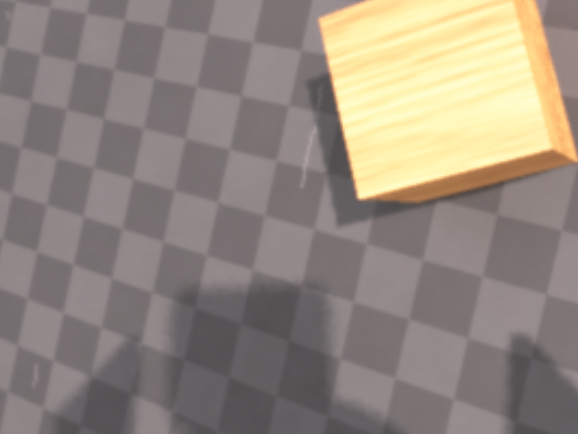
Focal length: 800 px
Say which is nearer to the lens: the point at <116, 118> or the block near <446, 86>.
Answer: The block near <446, 86>.
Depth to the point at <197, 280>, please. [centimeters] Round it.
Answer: 27 cm.
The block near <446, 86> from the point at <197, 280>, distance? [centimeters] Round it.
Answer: 12 cm.
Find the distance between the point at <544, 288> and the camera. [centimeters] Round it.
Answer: 22 cm.
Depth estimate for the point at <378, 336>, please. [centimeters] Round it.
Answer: 24 cm.
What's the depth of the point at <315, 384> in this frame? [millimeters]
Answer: 246 mm.
